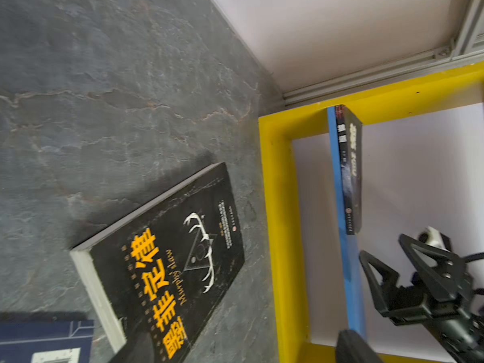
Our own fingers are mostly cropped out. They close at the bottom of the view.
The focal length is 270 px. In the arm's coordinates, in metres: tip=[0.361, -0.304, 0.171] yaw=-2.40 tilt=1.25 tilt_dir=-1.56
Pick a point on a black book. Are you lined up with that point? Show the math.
Black book: pixel (158, 267)
Going straight down, the gripper lands at: (8, 329)
Gap right in the image ≈ 0.104 m
Gap up in the image ≈ 0.038 m
Image right, in the arm's axes = (cos(yaw), sin(yaw)) = (cos(-2.40), sin(-2.40)) = (-0.737, -0.675)
Image up, in the arm's axes = (-sin(yaw), cos(yaw)) = (0.675, -0.737)
Move = gap right × image right + gap up × image up = 0.104 × (-0.737, -0.675) + 0.038 × (0.675, -0.737) = (-0.051, -0.098) m
Goal = tip + move = (0.361, -0.304) + (-0.051, -0.098) = (0.310, -0.402) m
Distance to move = √((-0.051)² + (-0.098)²) = 0.110 m
Lined up (within 0.02 m)? 0.110 ≥ 0.02, so no
